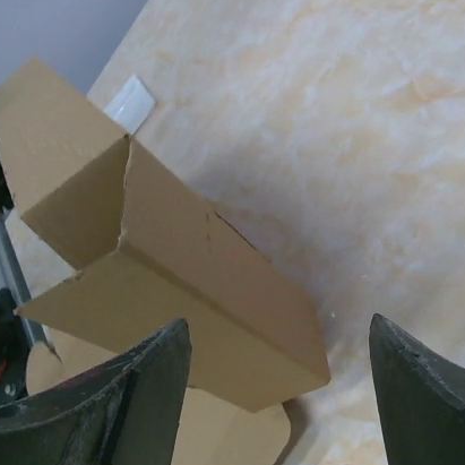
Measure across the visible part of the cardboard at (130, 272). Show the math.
Physical size ≈ 21.7 cm
Opposite edges: (0, 159), (279, 401)
Apparent size = √((279 - 0)² + (401 - 159)²) = 369 px
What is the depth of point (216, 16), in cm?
56.3
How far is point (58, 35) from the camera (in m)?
0.70
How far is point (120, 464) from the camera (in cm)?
8.5
